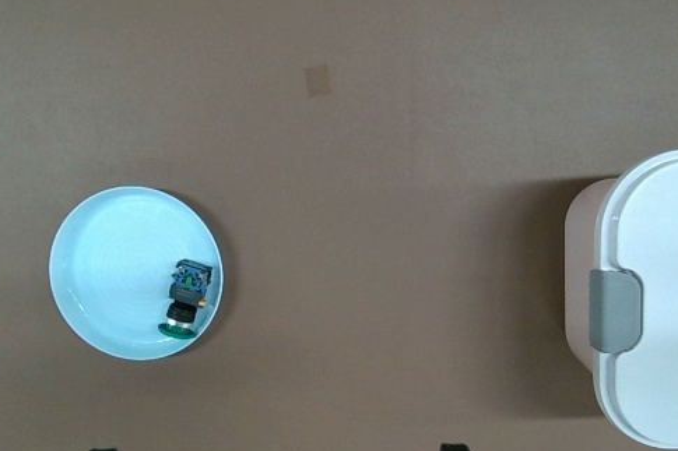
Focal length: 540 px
**Question:** At what distance from the camera does the plate near (105, 281) appear (cm)? No need to be exact. Answer in a sentence.
**Answer:** From the viewpoint of this photo, the plate near (105, 281) is 58 cm away.

**Question:** Width of the plate near (105, 281) please. Report lengths in cm. No need to be exact. Answer in a sentence.
**Answer:** Width-wise, the plate near (105, 281) comes in at 18 cm.

